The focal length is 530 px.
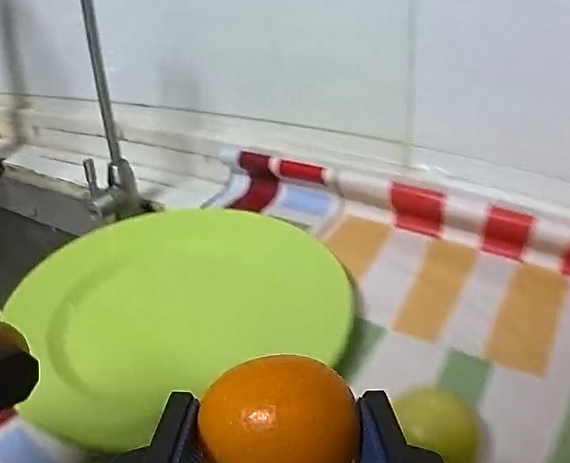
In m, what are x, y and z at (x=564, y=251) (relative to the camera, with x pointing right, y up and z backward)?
(0.197, -0.012, -0.340)

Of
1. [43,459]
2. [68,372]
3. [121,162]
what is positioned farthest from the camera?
[121,162]

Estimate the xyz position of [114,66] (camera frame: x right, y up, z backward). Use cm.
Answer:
(-17.6, 17.4, -51.8)

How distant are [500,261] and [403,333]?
0.110 meters

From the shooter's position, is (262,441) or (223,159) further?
(223,159)

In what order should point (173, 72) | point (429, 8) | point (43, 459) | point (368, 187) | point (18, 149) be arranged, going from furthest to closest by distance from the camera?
point (18, 149) → point (173, 72) → point (368, 187) → point (429, 8) → point (43, 459)

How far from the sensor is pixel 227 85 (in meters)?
0.459

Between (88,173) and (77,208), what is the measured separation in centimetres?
10.4

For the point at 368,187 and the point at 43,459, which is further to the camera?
the point at 368,187

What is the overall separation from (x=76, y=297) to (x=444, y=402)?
0.811ft

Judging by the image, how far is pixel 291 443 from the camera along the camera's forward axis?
100 mm

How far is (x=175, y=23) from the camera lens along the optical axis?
0.452 metres

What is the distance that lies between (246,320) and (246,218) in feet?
0.328

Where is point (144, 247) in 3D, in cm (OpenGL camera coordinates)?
(-10.3, -1.1, -38.1)

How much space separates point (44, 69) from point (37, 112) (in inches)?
2.40

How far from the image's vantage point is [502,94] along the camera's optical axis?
1.111 feet

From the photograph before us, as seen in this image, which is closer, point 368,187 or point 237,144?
point 368,187

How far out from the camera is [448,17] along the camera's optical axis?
13.06 inches

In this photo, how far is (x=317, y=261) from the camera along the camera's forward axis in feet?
1.129

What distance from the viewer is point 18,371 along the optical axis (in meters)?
0.147

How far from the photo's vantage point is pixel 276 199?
457 mm

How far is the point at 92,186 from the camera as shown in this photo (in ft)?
1.373

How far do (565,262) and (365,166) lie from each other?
6.60 inches
